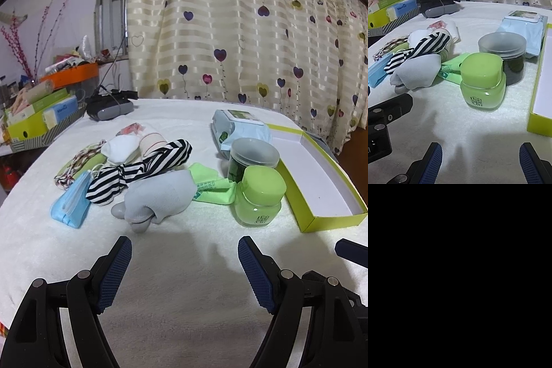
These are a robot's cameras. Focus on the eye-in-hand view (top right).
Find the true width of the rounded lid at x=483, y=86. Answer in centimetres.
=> Approximately 4.7 cm.
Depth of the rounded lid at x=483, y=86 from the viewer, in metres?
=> That's 0.179 m.
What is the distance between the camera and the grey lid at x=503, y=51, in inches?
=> Around 7.8 in.
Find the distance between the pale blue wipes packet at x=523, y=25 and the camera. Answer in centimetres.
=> It's 25.0 cm away.
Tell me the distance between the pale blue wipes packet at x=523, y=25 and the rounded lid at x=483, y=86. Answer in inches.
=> Roughly 6.0 in in a straight line.
